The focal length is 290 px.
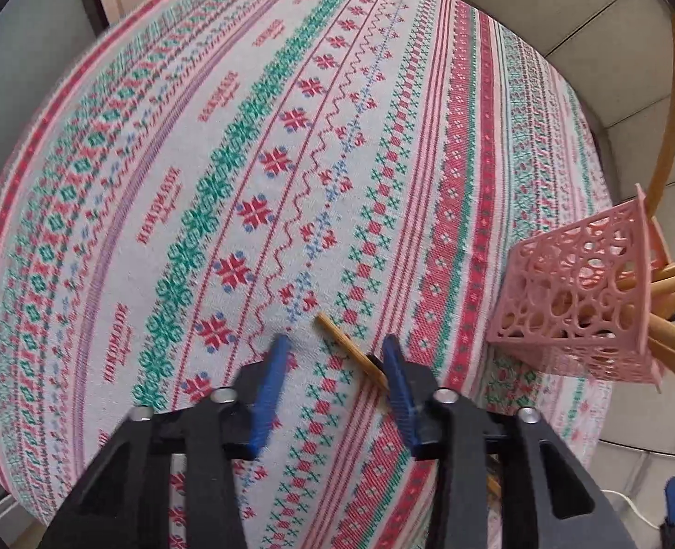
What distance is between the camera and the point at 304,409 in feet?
0.478

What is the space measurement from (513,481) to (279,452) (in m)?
0.130

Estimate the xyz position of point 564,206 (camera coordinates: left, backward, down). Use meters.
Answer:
(-0.209, -0.196, -0.062)

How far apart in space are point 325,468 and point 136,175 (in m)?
0.213

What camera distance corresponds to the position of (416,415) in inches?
2.85

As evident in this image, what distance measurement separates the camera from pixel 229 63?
6.09 inches

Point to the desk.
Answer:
[227,164]

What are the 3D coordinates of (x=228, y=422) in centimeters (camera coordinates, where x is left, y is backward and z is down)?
(2.9, -6.6, 4.0)

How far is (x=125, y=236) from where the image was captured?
13.2cm

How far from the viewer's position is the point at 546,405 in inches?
6.73

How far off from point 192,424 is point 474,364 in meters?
0.167

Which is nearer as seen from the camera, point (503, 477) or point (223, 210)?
point (503, 477)

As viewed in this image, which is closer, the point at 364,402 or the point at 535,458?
the point at 535,458

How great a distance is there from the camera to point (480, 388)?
0.165m

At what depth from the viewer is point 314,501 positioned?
140 mm

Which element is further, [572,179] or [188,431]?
[572,179]

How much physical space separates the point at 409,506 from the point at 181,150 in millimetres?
285

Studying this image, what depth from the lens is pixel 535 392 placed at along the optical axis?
171mm
